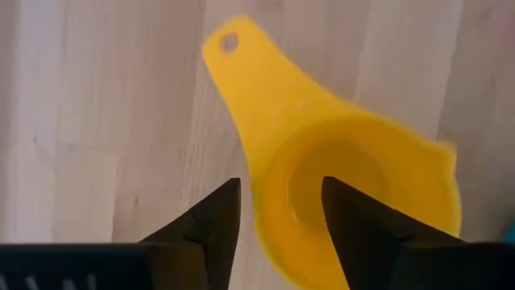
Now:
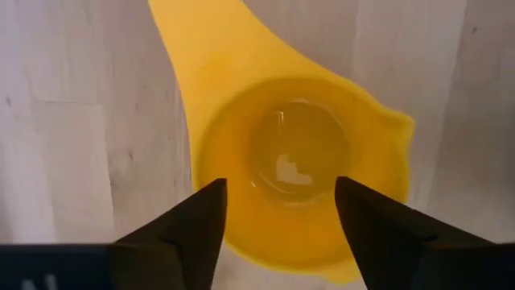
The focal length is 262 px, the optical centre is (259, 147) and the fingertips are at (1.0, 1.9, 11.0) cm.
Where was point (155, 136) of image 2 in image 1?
[163, 187]
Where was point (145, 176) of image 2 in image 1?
[146, 221]
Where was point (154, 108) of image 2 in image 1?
[166, 163]
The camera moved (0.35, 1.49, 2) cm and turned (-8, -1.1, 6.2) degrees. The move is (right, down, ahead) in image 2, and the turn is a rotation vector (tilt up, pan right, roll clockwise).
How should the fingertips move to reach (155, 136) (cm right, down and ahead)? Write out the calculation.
Match in image 1: (163, 187)
Lens distortion: small
With the camera's turn undone = (163, 187) rotated by (8, 1.1, -6.2) degrees = (173, 160)
Shift in y = 160 - 136 = 24 px
Pixels from centre = 160 - 147 = 13 px
Depth = (focal length * move down - pixels from centre * move ahead) / shift = (262 * 1.49 - 13 * 2) / 24 = (390.38 - 26) / 24 = 364.38 / 24 = 15.2 cm
Right of the camera = (x - centre x) * depth / focal length = (155 - 259) * 15.2 / 262 = -6.0 cm
Down from the camera = (y - centre y) * depth / focal length = (136 - 147) * 15.2 / 262 = -0.6 cm
From the fingertips = (right, down, depth) - fingertips = (-6.0, -0.6, 15.2) - (1.0, 1.9, 11.0) = (-7.0, -2.5, 4.2) cm
Between the fingers? no
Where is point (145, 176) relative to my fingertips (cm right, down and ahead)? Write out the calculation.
Match in image 1: (146, 221)
Lens distortion: small
With the camera's turn undone = (146, 221) rotated by (8, 1.1, -6.2) degrees = (162, 193)
Shift in x = 162 - 145 = 17 px
Pixels from centre = 162 - 259 = -97 px
Depth = (focal length * move right - pixels from centre * move ahead) / shift = (262 * 0.35 - (-97) * 2) / 17 = (91.7 - (-194)) / 17 = 285.7 / 17 = 16.8 cm
Right of the camera = (x - centre x) * depth / focal length = (145 - 259) * 16.8 / 262 = -7.3 cm
Down from the camera = (y - centre y) * depth / focal length = (176 - 147) * 16.8 / 262 = 1.9 cm
From the fingertips = (right, down, depth) - fingertips = (-7.3, 1.9, 16.8) - (1.0, 1.9, 11.0) = (-8.3, 0.0, 5.8) cm
Between the fingers? no
